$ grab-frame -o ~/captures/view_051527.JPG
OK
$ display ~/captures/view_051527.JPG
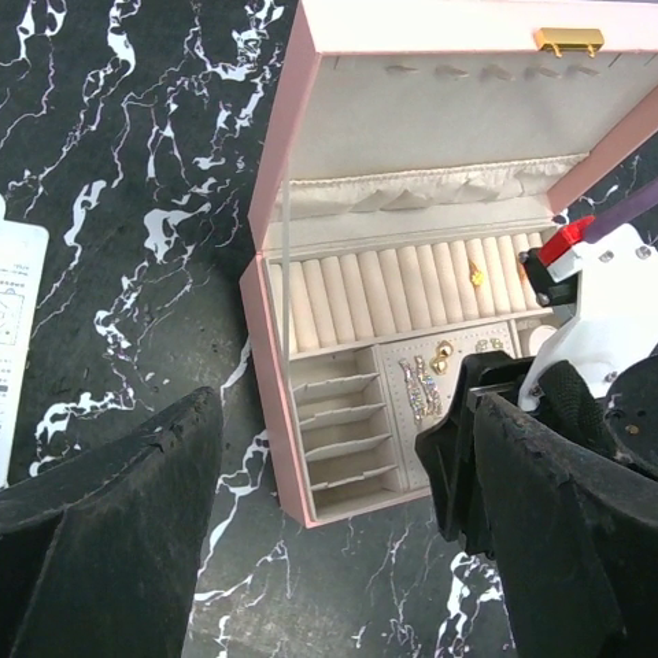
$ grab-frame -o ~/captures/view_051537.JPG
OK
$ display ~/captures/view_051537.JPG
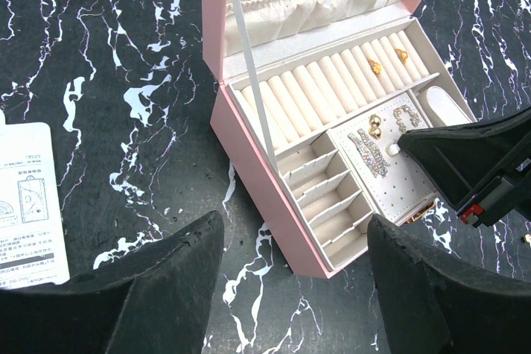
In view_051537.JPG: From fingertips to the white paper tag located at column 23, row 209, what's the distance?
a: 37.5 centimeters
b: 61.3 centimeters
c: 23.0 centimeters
c: 23.0 centimeters
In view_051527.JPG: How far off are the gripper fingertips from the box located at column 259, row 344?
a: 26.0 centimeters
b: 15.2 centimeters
a: 26.0 centimeters
